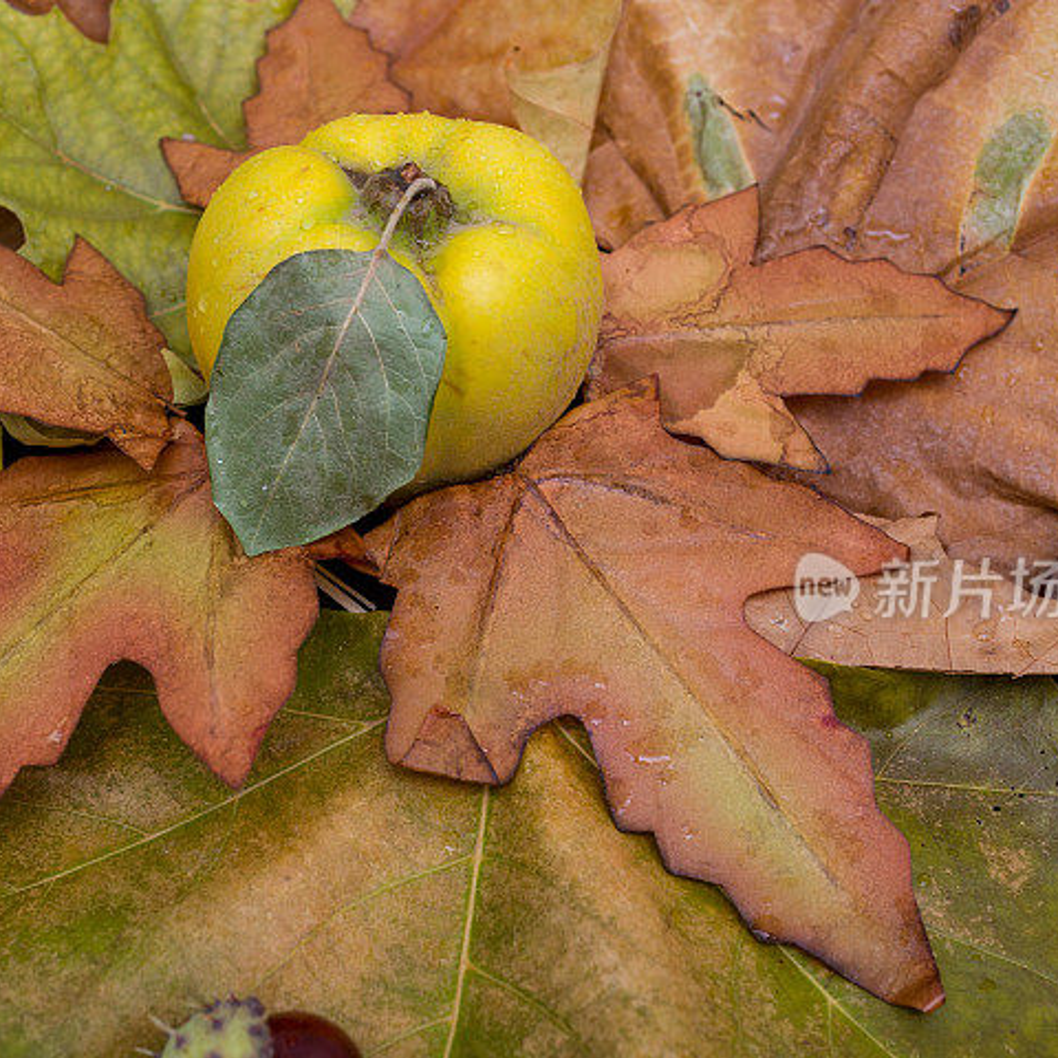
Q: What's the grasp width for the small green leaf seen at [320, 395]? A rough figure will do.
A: 4 cm
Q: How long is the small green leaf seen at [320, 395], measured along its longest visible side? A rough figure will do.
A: 5 cm
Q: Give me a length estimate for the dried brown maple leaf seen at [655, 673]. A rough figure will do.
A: 12 cm
